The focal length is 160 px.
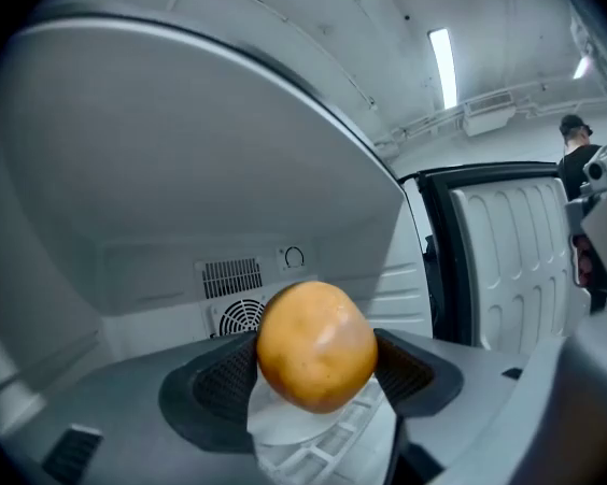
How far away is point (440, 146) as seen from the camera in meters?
2.199

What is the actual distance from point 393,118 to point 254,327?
121.57 inches

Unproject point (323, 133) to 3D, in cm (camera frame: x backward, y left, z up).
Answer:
(-9.0, -1.1, 6.8)

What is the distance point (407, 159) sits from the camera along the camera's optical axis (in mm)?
2663

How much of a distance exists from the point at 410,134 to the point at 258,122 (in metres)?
3.195

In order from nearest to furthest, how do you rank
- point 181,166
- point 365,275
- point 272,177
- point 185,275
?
point 181,166 < point 272,177 < point 185,275 < point 365,275

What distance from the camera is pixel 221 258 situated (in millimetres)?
219

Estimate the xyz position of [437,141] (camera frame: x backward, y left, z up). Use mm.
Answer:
(-2223, -2473, 1954)

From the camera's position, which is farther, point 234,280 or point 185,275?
point 234,280

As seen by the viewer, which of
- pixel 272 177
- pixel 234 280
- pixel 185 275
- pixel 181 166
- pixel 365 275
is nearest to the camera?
pixel 181 166

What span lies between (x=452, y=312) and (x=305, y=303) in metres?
0.254

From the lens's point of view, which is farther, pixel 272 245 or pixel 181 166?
pixel 272 245

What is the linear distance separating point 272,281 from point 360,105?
248.4 cm

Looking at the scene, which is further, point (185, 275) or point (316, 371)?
point (185, 275)

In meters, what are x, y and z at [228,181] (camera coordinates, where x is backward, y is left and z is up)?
(-0.110, 0.054, 0.045)

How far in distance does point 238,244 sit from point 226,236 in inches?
0.88

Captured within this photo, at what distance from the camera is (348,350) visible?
6.2 cm

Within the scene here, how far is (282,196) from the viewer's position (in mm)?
152

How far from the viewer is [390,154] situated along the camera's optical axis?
8.647 feet

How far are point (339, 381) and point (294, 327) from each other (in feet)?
0.106

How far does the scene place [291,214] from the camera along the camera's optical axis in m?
0.201

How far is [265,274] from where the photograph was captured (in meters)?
0.261

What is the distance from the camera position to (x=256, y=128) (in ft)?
0.248
